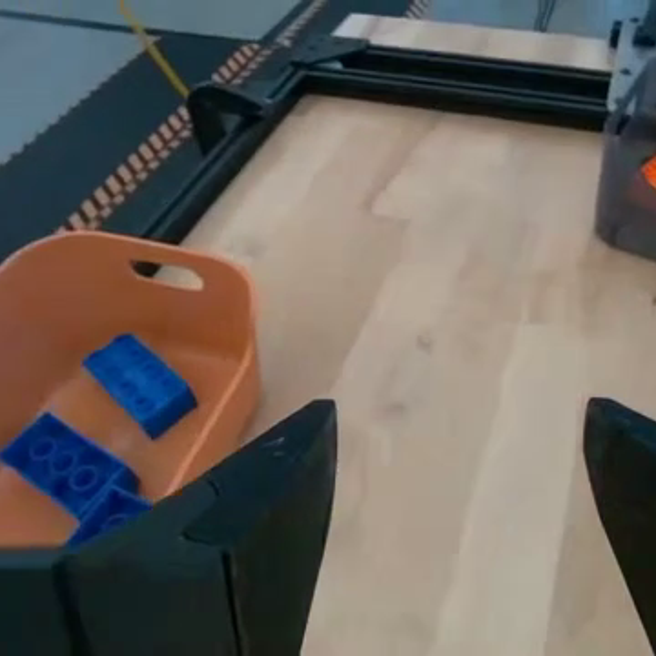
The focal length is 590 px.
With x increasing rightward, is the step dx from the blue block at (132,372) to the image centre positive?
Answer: yes
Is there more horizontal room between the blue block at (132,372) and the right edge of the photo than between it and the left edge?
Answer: yes
